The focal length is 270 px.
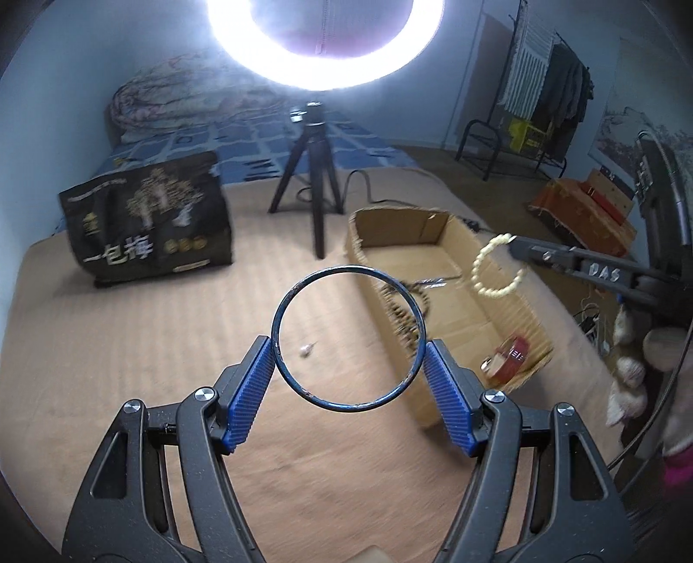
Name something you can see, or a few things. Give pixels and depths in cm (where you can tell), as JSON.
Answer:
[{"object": "thin dark-blue metal bangle", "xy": [349, 338]}, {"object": "tripod", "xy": [314, 173], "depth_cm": 32.1}, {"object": "tan blanket", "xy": [130, 347], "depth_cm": 21.6}, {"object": "black printed bag", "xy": [147, 221], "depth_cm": 24.6}]

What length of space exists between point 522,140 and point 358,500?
7.537ft

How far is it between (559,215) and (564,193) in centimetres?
14.0

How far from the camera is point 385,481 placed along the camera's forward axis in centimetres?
17.6

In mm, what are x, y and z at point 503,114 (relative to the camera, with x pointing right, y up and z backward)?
(1172, 1194, -1483)

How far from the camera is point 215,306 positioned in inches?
10.91

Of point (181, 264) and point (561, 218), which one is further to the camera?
point (561, 218)

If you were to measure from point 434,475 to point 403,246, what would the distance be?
30.7cm

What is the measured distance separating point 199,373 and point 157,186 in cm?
20.5

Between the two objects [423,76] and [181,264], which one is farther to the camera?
[423,76]

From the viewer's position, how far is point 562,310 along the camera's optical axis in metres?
0.360

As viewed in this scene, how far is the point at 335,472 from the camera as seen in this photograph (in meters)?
0.179

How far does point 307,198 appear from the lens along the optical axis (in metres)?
0.458

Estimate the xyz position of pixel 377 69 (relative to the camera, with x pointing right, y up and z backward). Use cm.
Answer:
(3.5, 23.6, -24.2)

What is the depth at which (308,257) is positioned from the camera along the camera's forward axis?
358 millimetres

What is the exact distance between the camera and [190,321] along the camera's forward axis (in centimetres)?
25.8

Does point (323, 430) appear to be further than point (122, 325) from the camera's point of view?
No

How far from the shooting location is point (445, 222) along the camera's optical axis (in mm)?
384
